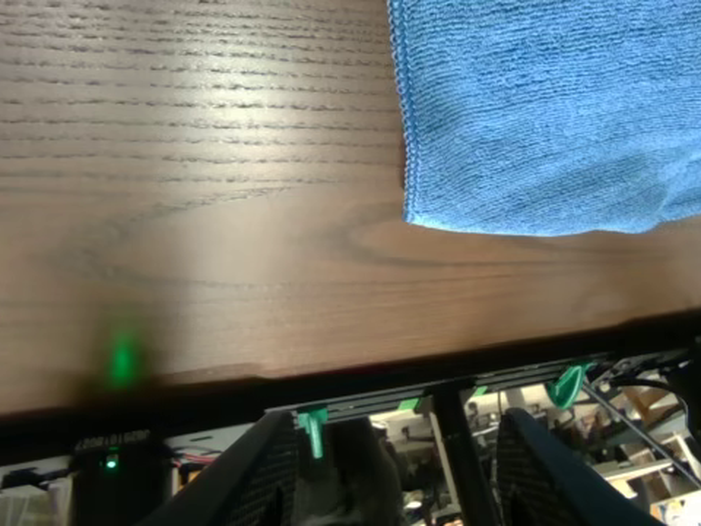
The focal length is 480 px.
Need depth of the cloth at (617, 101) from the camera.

It's roughly 0.179 m from the lens.

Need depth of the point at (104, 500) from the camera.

It's roughly 0.329 m from the lens.

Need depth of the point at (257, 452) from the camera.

It's roughly 0.079 m from the lens.

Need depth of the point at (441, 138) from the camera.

It's roughly 0.171 m from the lens.

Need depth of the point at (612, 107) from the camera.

It's roughly 0.181 m from the lens.

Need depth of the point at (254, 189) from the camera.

It's roughly 0.193 m from the lens.

